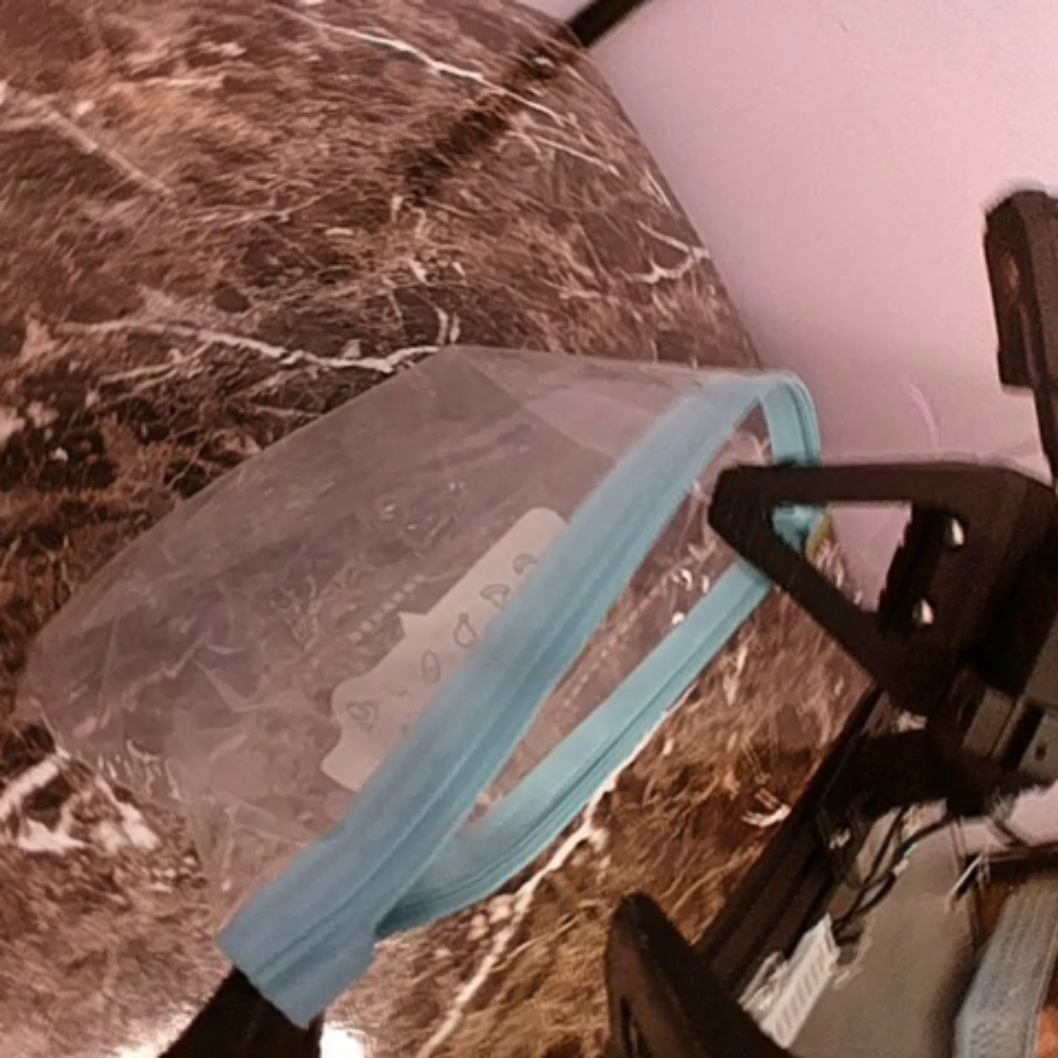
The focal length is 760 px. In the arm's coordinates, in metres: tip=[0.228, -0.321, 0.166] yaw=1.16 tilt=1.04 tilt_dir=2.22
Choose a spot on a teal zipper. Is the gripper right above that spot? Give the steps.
Teal zipper: at (402, 865)
Going straight down, the gripper lands at: (142, 878)
Offset right in the picture ≈ -0.013 m, after correcting for the viewing angle (in raw pixels, the point is right of the landing spot)
Offset up in the picture ≈ 0.010 m
Picture right, in the arm's axes = (cos(yaw), sin(yaw)) = (cos(1.16), sin(1.16)) = (0.399, 0.917)
Picture up, in the arm's axes = (-sin(yaw), cos(yaw)) = (-0.917, 0.399)
Move = offset right · picture right + offset up · picture up = -0.013 · (0.399, 0.917) + 0.010 · (-0.917, 0.399) = (-0.014, -0.008) m
Goal = tip + move = (0.228, -0.321) + (-0.014, -0.008) = (0.214, -0.329) m
Length of the move = √((-0.014)² + (-0.008)²) = 0.016 m
Lined up (within 0.02 m)? 0.016 < 0.02, so yes
